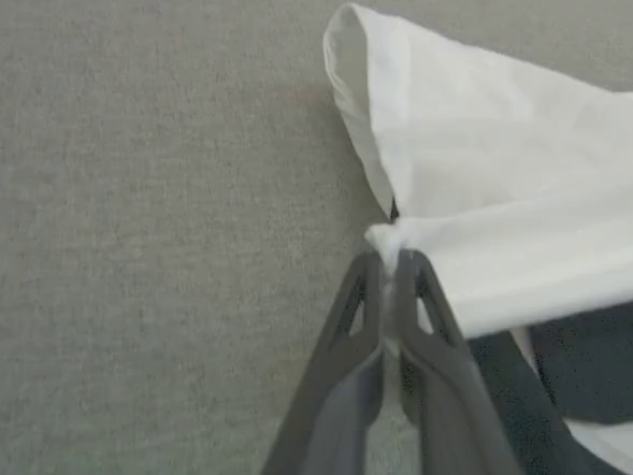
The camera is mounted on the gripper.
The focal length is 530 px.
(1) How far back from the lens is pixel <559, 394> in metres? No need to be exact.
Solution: Approximately 0.18 m.
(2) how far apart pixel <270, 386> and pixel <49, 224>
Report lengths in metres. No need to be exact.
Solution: Approximately 0.09 m.
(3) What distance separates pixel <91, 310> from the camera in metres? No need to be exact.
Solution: Approximately 0.17 m.
